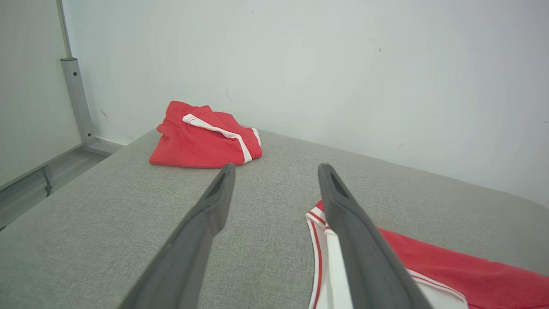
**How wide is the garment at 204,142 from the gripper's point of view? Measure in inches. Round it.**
~7 in

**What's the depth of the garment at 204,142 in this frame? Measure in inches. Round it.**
~13 in

